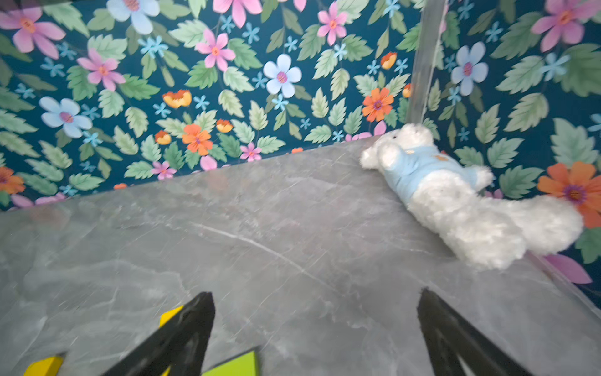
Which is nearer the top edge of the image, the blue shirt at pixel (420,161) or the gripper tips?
The blue shirt at pixel (420,161) is closer to the top edge than the gripper tips.
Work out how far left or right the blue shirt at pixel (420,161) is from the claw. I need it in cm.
17.4 centimeters right or so.
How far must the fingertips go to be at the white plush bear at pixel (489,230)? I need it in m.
Around 0.224 meters, I'd say.
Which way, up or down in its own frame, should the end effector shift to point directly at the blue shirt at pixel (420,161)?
Go down.
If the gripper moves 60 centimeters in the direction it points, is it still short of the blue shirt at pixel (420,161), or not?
no
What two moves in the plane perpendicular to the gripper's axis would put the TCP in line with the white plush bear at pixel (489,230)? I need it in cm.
Shift 18.6 centimeters right and 5.0 centimeters down.
